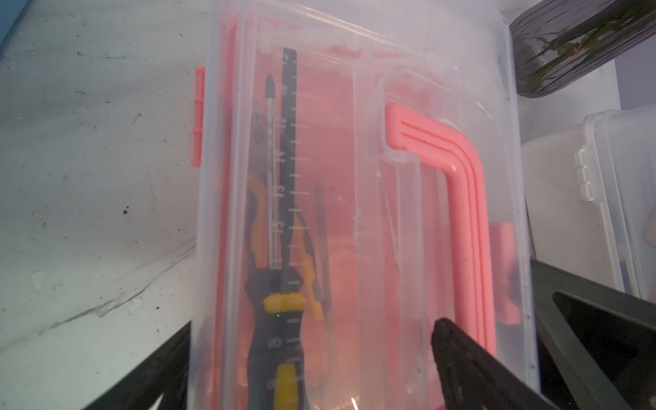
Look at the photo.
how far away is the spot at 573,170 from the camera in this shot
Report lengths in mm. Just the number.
237
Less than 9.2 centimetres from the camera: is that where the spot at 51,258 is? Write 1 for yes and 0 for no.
0
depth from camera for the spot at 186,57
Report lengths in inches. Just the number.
7.1
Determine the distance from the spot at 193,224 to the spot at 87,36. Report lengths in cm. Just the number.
14.3
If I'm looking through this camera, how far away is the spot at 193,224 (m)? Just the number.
0.171
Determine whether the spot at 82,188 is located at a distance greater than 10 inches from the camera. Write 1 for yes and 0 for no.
0
